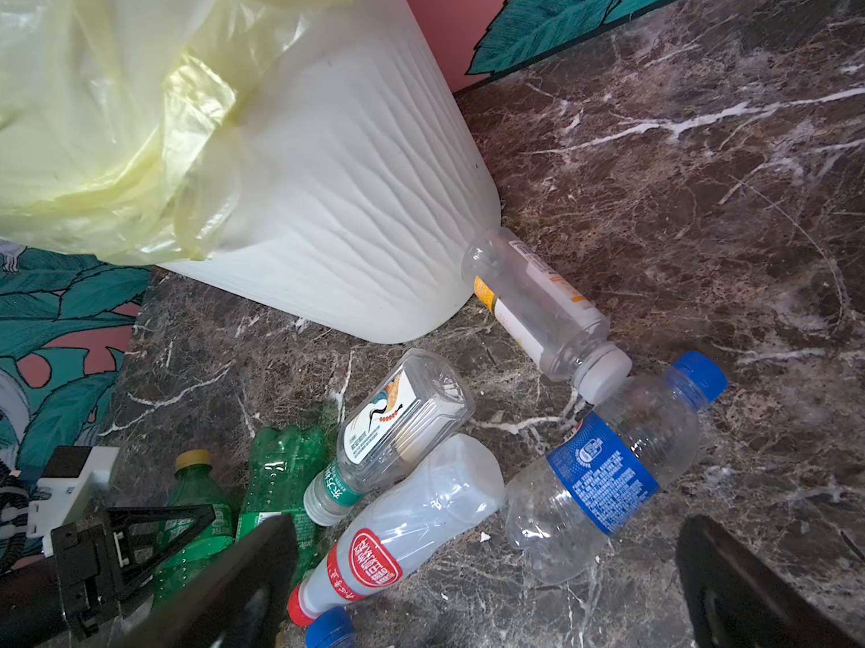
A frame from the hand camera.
Q1. If some code reports x(the red-label bottle @ (403, 532)) > x(the blue-cap bottle @ (604, 472)) for this photo, which way across the image, right or left, does its x-axis run?
A) left
B) right
A1. A

Q2. If this photo were mirrored horizontally, which would appear on the right, the red-label bottle @ (403, 532) or the orange-label bottle @ (539, 312)?
A) the red-label bottle
B) the orange-label bottle
A2. A

Q3. Reading the image from its top edge downward, does the red-label bottle @ (403, 532) come before the orange-label bottle @ (539, 312)?
A) no
B) yes
A3. A

Q4. Dragging the blue-cap bottle @ (604, 472) to the left in the image: toward the centre or away from the centre?
A) away from the centre
B) toward the centre
A4. B

Q5. In top-left-origin pixel coordinates, is the y of the orange-label bottle @ (539, 312) minus the y of the red-label bottle @ (403, 532) positive or negative?
A) negative
B) positive
A5. A

